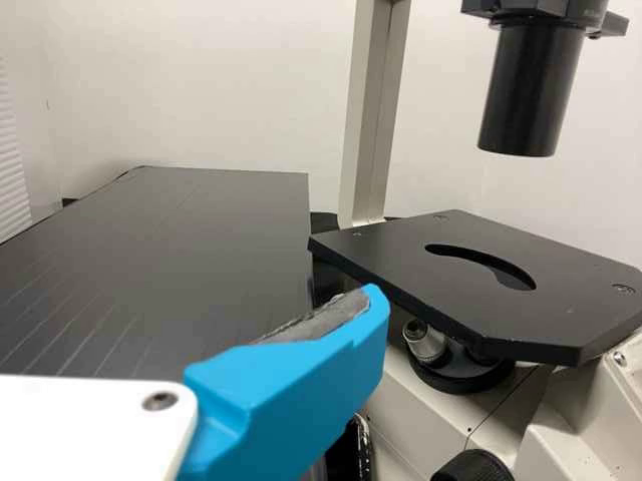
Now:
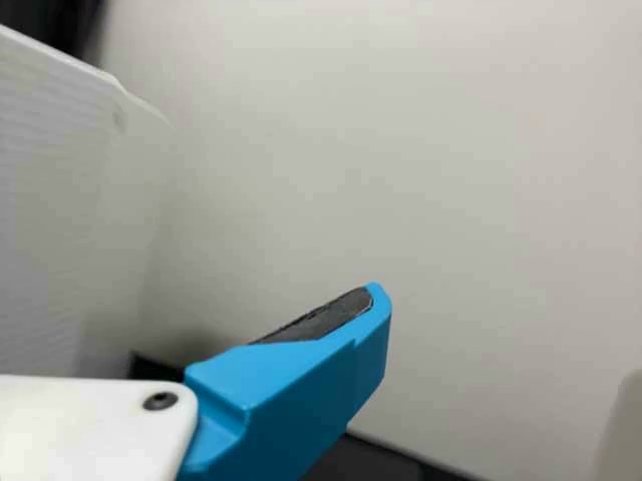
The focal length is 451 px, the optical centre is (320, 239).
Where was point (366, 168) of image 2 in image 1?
out of view
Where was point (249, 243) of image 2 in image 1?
[136, 66]
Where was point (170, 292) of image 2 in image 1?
[74, 133]
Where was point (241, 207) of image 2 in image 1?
[117, 31]
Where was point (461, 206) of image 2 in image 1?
out of view
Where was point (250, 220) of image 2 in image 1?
[130, 43]
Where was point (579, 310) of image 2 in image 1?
[430, 64]
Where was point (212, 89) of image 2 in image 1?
out of view
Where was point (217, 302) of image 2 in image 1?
[123, 132]
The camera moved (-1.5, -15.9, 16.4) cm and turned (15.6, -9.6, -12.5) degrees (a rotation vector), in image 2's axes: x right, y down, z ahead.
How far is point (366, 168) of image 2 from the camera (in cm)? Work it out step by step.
Same point in image 1: out of view, so can't triangulate
Depth: about 89.4 cm
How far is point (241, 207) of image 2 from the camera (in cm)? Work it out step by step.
Same point in image 1: (117, 31)
Lens distortion: small
With the camera's turn undone = (117, 31) rotated by (-15.6, 9.6, 12.5) degrees = (245, 147)
Parallax in y = 147 - 207 = -60 px
Pixels from centre = 147 - 239 = -92 px
Depth = (focal length * move down - pixels from centre * move ahead) / parallax = (451 * (-15.9) - (-92) * 16.4) / (-60) = (-7170.9 - (-1508.8)) / (-60) = -5662.1 / (-60) = 94.4 cm
